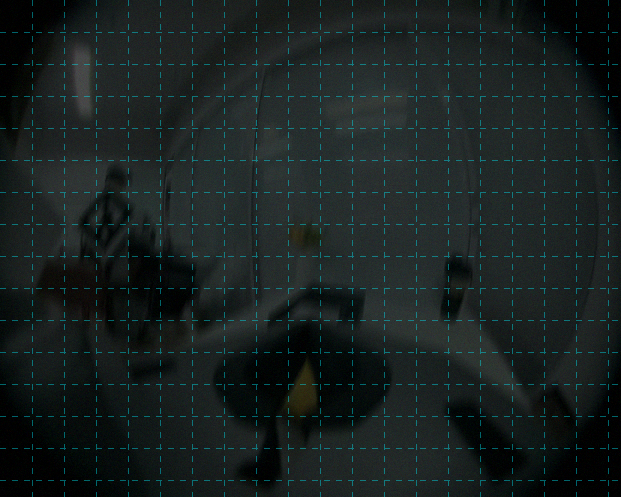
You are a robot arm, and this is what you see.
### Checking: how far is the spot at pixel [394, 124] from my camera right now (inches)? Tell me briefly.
Around 18.4 inches.

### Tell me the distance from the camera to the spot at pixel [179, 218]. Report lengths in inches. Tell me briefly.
About 63.0 inches.

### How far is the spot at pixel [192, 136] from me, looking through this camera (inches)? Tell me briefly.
I'd say 55.3 inches.

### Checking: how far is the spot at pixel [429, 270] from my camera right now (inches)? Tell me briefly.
It's about 18.6 inches away.

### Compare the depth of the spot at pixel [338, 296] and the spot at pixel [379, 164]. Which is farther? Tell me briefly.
That would be the spot at pixel [379, 164].

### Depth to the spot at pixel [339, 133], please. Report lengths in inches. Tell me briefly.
23.0 inches.

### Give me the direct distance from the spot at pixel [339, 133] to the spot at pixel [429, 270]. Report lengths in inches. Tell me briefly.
Around 28.1 inches, point to point.

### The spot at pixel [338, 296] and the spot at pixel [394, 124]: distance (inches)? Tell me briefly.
approx 28.8 inches

